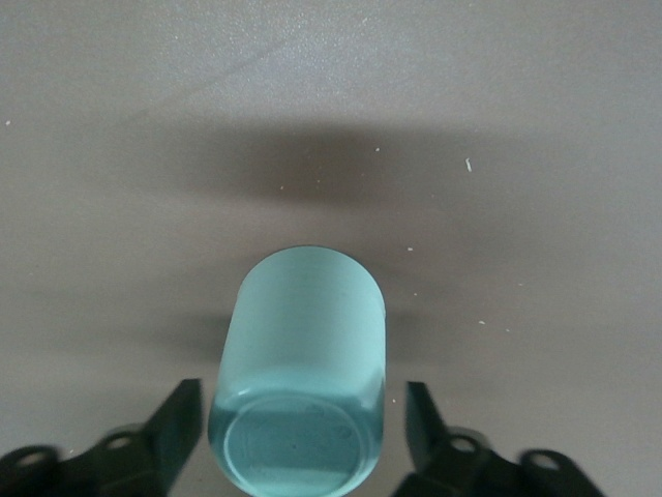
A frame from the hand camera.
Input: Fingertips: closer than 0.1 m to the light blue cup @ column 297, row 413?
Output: Yep.
